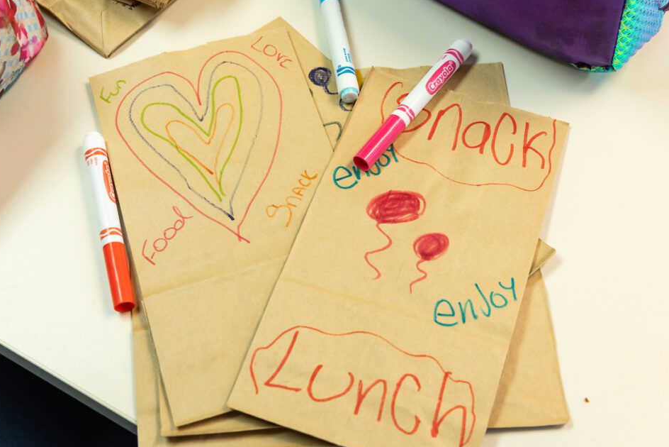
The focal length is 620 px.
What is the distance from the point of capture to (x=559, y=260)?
0.50m

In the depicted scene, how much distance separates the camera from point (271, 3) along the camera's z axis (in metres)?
0.64

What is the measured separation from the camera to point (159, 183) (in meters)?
0.52

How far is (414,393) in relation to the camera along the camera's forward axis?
1.39ft

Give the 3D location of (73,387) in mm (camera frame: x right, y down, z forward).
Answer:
(-191, 119, 448)

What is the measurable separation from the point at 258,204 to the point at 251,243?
4 centimetres

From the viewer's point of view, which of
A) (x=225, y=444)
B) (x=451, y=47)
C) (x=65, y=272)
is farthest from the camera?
(x=451, y=47)

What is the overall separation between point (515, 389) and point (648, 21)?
0.35 metres

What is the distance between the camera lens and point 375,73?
57cm

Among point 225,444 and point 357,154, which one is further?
point 357,154

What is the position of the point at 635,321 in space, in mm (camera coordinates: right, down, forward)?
(228, 75, 469)

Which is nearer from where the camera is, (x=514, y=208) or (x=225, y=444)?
(x=225, y=444)

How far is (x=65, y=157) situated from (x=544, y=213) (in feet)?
1.37

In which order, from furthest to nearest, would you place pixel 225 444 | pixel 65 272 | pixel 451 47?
pixel 451 47 → pixel 65 272 → pixel 225 444

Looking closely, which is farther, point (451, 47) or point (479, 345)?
point (451, 47)

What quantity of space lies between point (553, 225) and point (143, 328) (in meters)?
0.34

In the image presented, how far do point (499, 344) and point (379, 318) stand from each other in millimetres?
87

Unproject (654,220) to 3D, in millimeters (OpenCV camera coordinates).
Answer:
(265, -3, 512)

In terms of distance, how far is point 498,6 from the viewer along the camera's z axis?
0.58 meters

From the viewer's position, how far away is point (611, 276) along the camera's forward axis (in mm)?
488

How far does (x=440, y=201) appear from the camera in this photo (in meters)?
0.50

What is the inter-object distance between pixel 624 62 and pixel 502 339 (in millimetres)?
297

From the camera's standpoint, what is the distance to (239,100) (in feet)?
1.85
